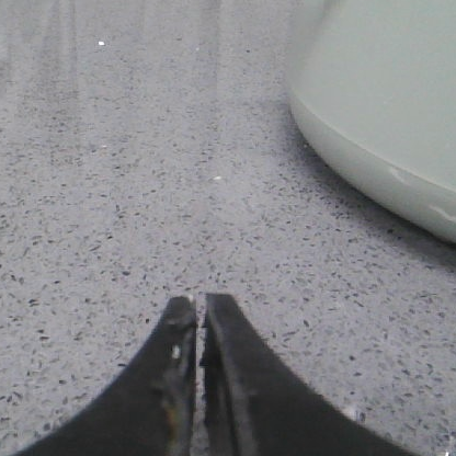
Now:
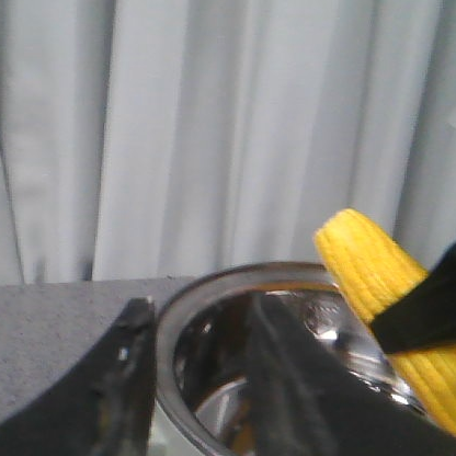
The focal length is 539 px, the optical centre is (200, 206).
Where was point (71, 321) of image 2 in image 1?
[199, 9]
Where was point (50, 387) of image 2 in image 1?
on the gripper
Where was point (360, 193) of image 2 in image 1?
out of view
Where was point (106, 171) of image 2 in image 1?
out of view
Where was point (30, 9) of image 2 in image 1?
out of view
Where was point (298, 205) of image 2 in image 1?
out of view
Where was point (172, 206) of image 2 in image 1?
out of view
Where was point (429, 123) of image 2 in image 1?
out of view
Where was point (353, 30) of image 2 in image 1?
out of view
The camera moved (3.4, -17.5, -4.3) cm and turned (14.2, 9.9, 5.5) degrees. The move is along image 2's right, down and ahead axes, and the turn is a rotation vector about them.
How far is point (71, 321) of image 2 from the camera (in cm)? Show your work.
In image 1: (199, 9)
Lens distortion: small
With the camera's turn undone = (199, 9) rotated by (-14.2, -9.9, -5.5) degrees = (95, 154)
Disparity in y = 154 - 321 = -167 px
Pixels from centre = 154 - 206 = -52 px
Depth = (focal length * move down - pixels from centre * move ahead) / disparity = (539 * (-17.5) - (-52) * (-4.3)) / (-167) = (-9432.5 - 223.6) / (-167) = -9656.1 / (-167) = 57.8 cm
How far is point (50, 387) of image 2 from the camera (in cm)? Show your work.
In image 1: it moves with the camera, so can't triangulate
Depth by eye ≈ 7.4 cm
